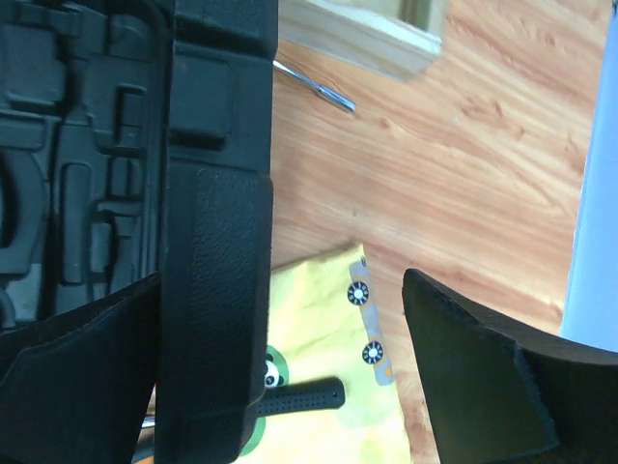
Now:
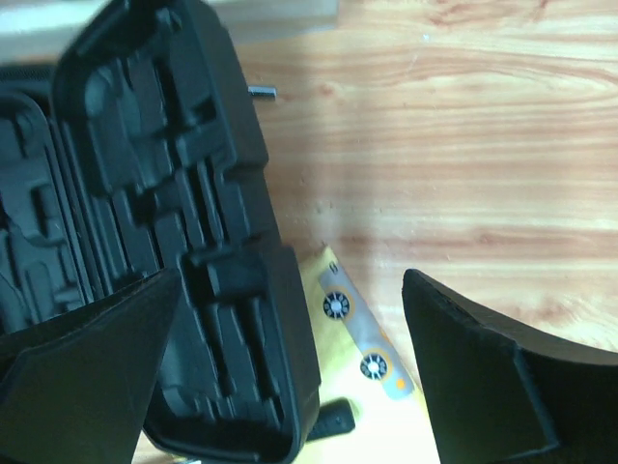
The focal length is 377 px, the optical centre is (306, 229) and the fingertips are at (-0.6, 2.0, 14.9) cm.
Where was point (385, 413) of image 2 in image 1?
[371, 395]
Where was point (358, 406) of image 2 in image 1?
[350, 385]
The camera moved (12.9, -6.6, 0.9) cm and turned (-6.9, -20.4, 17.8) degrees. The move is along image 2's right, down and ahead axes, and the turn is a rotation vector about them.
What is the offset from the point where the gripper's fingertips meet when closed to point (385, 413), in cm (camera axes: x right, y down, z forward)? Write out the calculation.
Match in image 1: (371, 395)
Lens distortion: small
Without the rotation = (371, 395) rotated by (6.9, 20.4, -17.8) degrees = (566, 313)
Parallax in x = 566 - 385 = 181 px
Pixels from centre = 566 - 306 = 260 px
Depth = (focal length * move right - pixels from centre * move ahead) / parallax = (377 * 12.9 - 260 * 0.9) / 181 = (4863.3 - 234) / 181 = 4629.3 / 181 = 25.6 cm
Right of the camera: about 5.5 cm
Down from the camera: about 12.6 cm
From the fingertips = (right, down, depth) - fingertips = (5.5, 12.6, 25.6) - (-0.6, 2.0, 14.9) = (6.1, 10.6, 10.7) cm
Is that point where the fingertips would close? no
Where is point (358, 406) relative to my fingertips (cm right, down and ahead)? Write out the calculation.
Match in image 1: (350, 385)
Lens distortion: small
Without the rotation = (350, 385) rotated by (6.9, 20.4, -17.8) degrees = (537, 307)
Parallax in x = 537 - 358 = 179 px
Pixels from centre = 537 - 306 = 231 px
Depth = (focal length * move right - pixels from centre * move ahead) / parallax = (377 * 12.9 - 231 * 0.9) / 179 = (4863.3 - 207.9) / 179 = 4655.4 / 179 = 26.0 cm
Right of the camera = (x - centre x) * depth / focal length = (358 - 306) * 26.0 / 377 = 3.6 cm
Down from the camera = (y - centre y) * depth / focal length = (406 - 229) * 26.0 / 377 = 12.2 cm
From the fingertips = (right, down, depth) - fingertips = (3.6, 12.2, 26.0) - (-0.6, 2.0, 14.9) = (4.2, 10.2, 11.1) cm
Is that point where the fingertips would close? no
